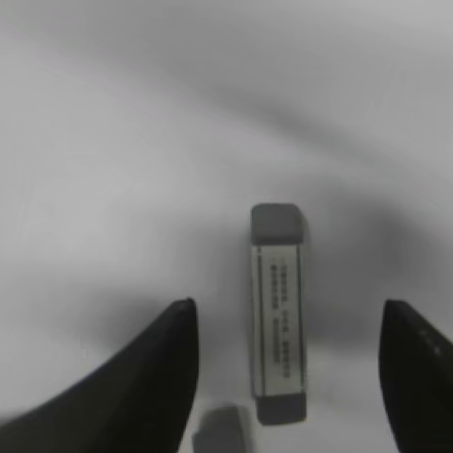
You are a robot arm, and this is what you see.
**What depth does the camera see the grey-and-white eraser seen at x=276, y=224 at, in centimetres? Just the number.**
14.3

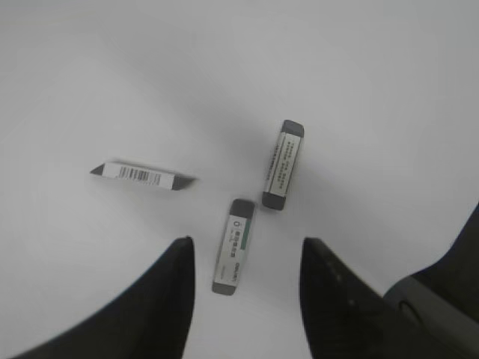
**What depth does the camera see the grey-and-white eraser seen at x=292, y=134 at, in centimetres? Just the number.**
26.4

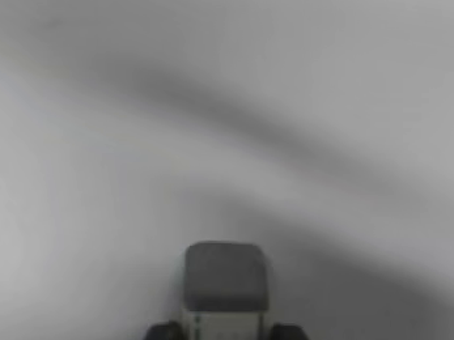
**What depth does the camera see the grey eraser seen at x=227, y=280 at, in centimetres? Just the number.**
11.9

